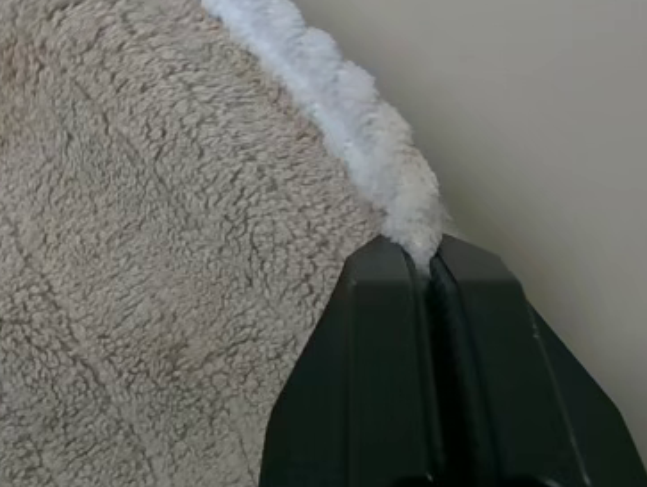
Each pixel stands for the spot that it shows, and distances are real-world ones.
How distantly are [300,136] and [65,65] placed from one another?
0.040m

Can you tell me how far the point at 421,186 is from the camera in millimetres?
87

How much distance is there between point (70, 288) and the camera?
10.7cm

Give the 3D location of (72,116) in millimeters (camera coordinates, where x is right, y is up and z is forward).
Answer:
(-39, 20, 108)

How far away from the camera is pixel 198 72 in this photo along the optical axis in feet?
0.339

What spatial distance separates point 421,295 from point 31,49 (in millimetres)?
75

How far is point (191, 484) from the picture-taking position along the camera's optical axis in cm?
9.6

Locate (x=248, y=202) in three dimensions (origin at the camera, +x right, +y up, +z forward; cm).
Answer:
(-1.1, 0.6, 10.0)

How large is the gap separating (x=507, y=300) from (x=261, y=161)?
0.138 feet

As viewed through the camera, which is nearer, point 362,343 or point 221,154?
point 362,343

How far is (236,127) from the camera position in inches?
3.99

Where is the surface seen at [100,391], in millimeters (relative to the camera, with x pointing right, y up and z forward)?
(-32, -21, 103)

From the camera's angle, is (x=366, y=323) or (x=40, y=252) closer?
(x=366, y=323)

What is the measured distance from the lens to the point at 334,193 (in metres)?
0.096

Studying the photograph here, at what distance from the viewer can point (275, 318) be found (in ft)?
0.321

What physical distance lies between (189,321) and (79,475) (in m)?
0.026

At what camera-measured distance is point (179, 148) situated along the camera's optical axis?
103 millimetres

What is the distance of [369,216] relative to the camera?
0.093 metres

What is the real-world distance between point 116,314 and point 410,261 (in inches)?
1.81

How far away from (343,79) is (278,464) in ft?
0.180
